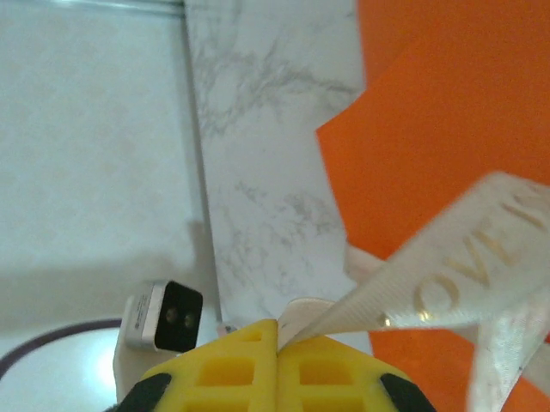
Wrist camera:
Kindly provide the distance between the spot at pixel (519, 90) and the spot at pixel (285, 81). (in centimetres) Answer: 22.6 cm
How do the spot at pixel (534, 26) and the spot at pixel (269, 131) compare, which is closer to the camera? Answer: the spot at pixel (534, 26)
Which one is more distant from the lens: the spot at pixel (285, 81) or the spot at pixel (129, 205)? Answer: the spot at pixel (129, 205)
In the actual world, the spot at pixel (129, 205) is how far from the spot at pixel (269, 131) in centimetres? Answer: 37.1 cm
